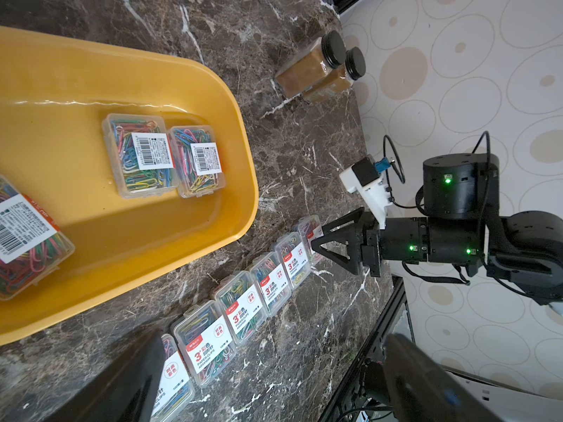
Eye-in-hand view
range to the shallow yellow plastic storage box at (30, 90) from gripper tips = 0.24 m
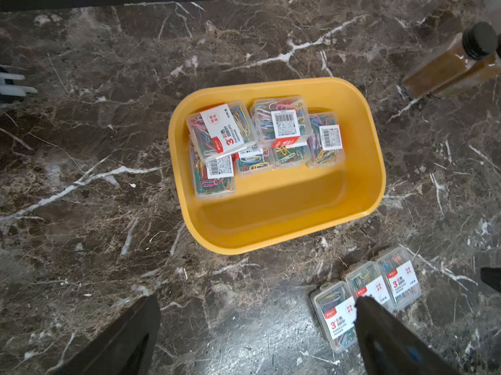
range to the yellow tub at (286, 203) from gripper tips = 0.20 m
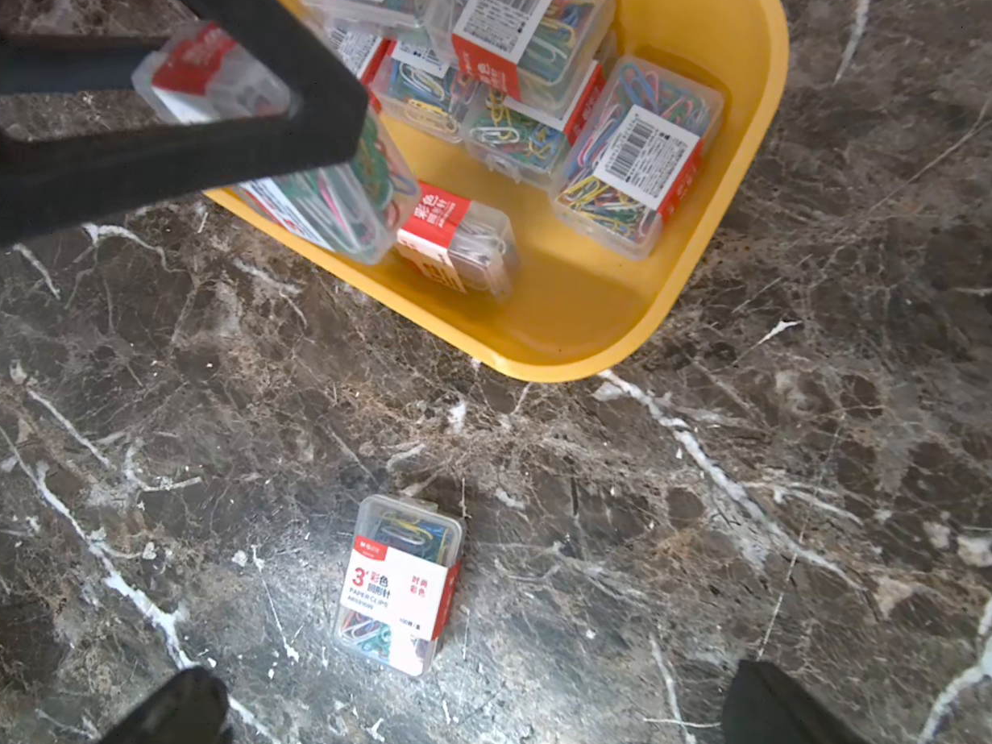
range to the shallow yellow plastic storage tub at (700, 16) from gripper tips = 0.24 m
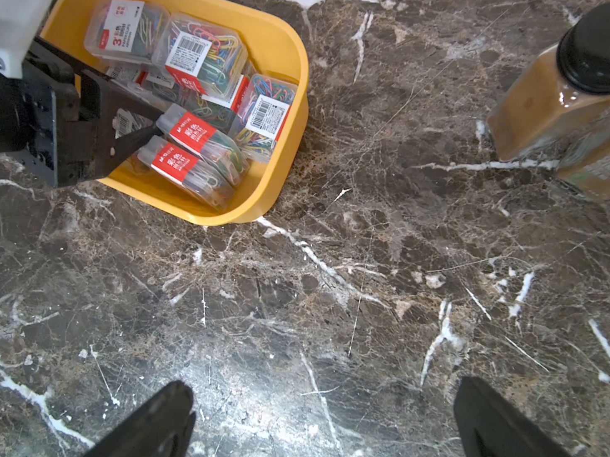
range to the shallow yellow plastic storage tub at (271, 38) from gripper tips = 0.25 m
